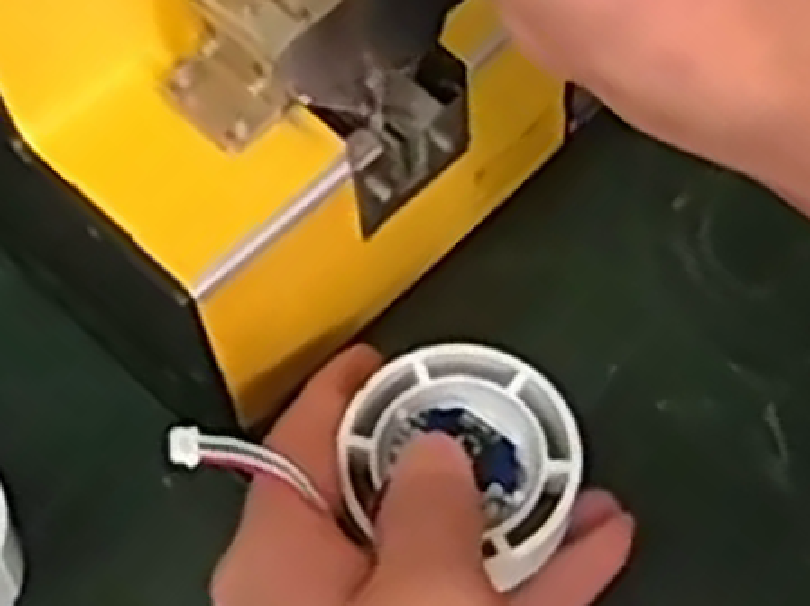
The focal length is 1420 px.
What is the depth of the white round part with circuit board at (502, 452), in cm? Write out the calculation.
Endpoints: (494, 348), (496, 589)
True span ~ 5.5 cm
Span in pixels = sqrt((496 - 494)**2 + (589 - 348)**2) = 241 px
Depth = focal length * true span / span in pixels = 1420 * 5.5 / 241 = 32.4 cm
